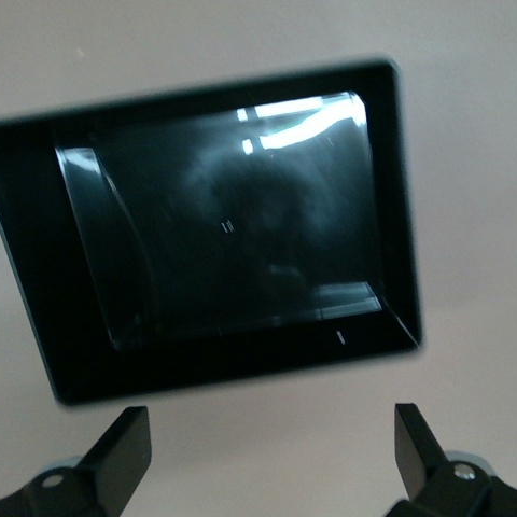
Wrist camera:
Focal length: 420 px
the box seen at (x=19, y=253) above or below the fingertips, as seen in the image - above
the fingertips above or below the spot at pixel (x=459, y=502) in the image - above
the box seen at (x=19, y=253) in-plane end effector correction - left by 22.5 cm and up by 4.3 cm
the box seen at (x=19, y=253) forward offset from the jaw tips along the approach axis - 19.5 cm
